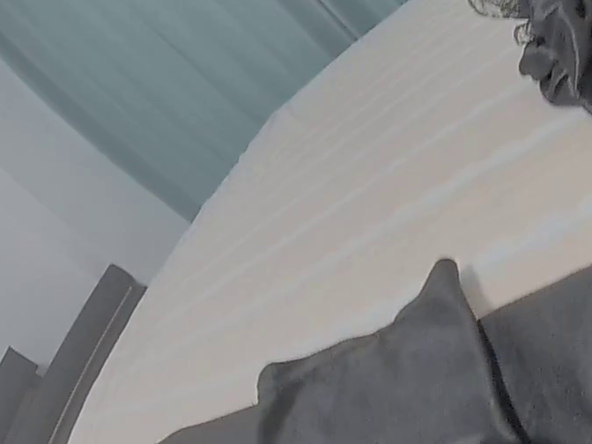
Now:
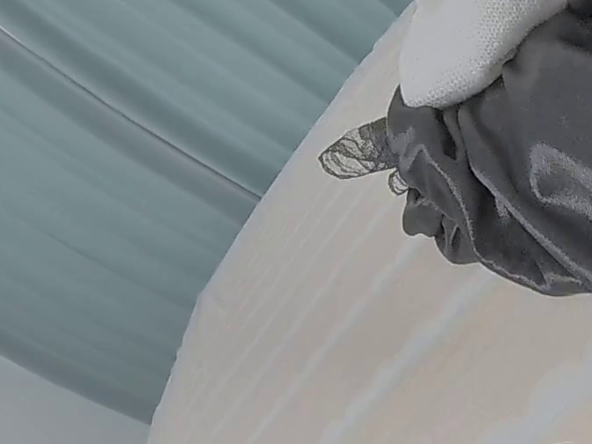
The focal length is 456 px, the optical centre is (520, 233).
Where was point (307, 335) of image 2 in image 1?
[394, 146]
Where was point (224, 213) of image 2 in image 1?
[317, 43]
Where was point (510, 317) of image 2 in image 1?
[586, 145]
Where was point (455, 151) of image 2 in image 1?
[584, 15]
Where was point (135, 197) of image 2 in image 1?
[238, 7]
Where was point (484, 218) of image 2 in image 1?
[590, 71]
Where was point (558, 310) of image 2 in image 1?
out of view
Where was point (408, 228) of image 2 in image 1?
[522, 69]
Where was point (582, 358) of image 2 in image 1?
out of view
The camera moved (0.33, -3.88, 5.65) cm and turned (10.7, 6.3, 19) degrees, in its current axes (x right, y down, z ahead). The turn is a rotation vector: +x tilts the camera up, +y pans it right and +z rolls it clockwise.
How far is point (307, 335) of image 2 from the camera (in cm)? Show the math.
Match in image 1: (394, 146)
Lens distortion: too large to triangulate
Depth ≈ 35.1 cm
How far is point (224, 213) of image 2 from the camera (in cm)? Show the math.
Match in image 1: (317, 43)
Lens distortion: too large to triangulate
Depth ≈ 149.8 cm
